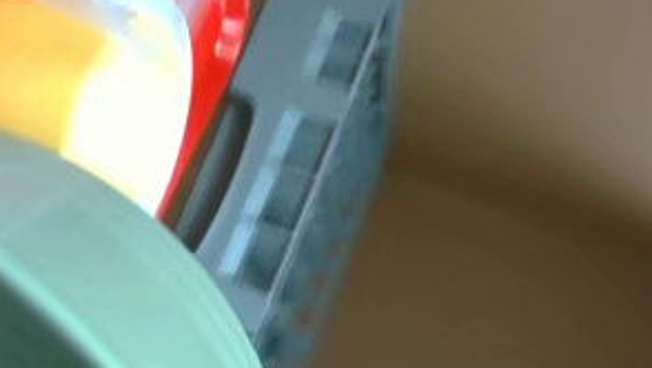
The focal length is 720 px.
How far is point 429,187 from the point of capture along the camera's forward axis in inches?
47.54

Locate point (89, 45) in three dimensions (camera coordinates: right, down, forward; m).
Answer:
(-0.073, -0.043, 0.221)

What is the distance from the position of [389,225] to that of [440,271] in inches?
4.37

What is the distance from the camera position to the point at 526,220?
3.896 feet

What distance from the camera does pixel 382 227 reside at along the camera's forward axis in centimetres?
118.6

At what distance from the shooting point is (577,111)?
80.6cm

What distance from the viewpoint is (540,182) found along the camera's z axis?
3.423 ft

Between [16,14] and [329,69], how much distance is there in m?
0.410

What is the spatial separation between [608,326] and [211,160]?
785 millimetres

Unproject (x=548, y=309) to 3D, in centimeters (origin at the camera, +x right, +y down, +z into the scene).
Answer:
(34.8, 19.8, 114.2)

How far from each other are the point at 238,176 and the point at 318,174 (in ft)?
0.217

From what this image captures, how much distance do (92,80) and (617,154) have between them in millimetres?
763

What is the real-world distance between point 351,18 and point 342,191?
11.45 inches

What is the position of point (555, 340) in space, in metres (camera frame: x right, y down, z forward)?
(0.355, 0.244, 1.127)

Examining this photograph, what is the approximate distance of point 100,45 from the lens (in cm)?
22.1

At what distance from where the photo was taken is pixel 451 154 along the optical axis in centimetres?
105.6

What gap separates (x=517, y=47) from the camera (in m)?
0.729

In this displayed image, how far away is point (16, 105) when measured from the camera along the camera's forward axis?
220 mm
